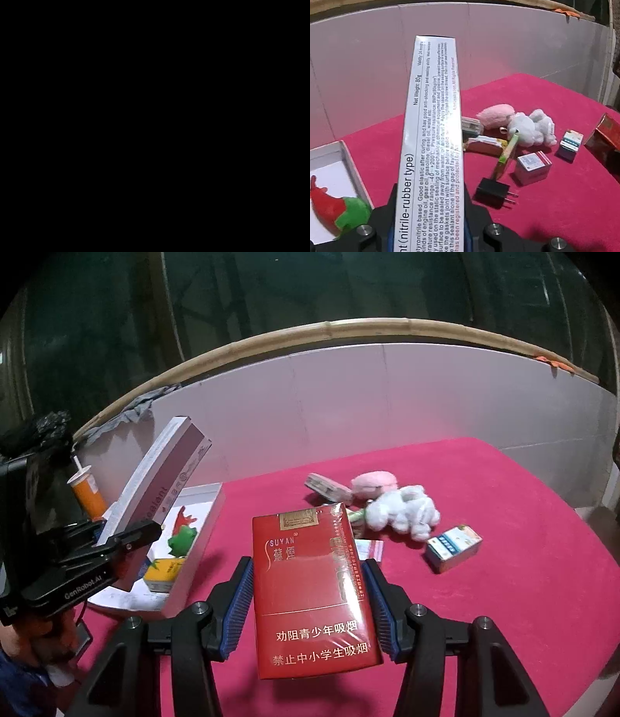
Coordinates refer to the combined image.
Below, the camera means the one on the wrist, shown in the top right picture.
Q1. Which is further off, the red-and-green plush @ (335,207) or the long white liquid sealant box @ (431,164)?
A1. The red-and-green plush.

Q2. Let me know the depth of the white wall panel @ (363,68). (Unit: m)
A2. Approx. 0.377 metres.

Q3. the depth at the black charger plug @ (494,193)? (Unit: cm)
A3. Approx. 27.2 centimetres.

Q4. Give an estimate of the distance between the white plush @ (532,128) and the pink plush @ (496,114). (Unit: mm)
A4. Approx. 74 millimetres.

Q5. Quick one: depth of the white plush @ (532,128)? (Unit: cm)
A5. Approx. 36.6 centimetres.

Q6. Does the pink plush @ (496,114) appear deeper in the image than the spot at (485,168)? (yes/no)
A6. Yes.

